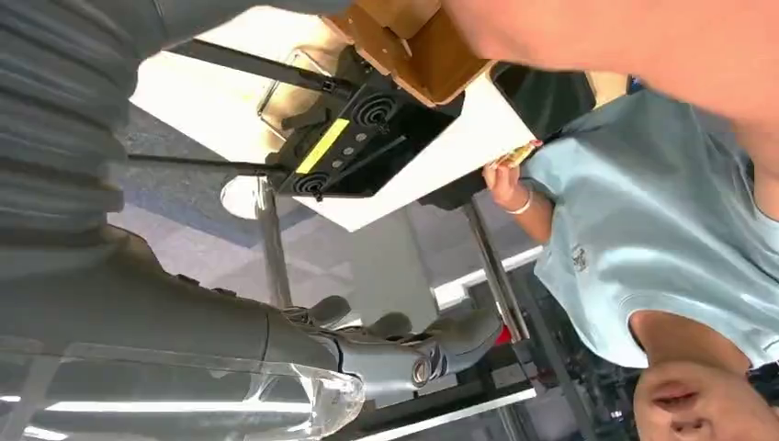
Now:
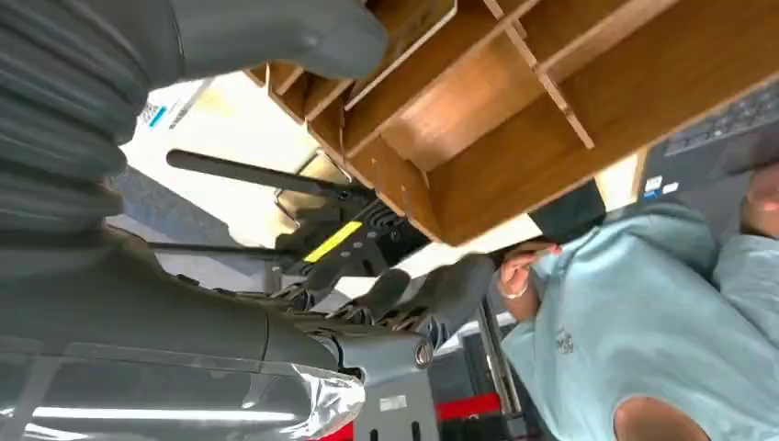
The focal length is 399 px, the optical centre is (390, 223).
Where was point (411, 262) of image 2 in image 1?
[405, 182]
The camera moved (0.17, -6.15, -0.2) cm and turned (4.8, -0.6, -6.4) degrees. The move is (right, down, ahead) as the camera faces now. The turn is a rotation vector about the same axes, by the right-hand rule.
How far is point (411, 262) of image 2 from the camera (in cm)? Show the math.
Match in image 1: (405, 182)
Lens distortion: small
Without the rotation = (405, 182) rotated by (-4.8, 0.6, 6.4) degrees = (412, 218)
Disparity in y = 218 - 262 = -44 px
Pixels from centre = 218 - 223 = -5 px
Depth = (focal length * move down - pixels from centre * move ahead) / disparity = (399 * (-6.15) - (-5) * (-0.2)) / (-44) = (-2453.85 - 1) / (-44) = -2454.85 / (-44) = 55.8 cm
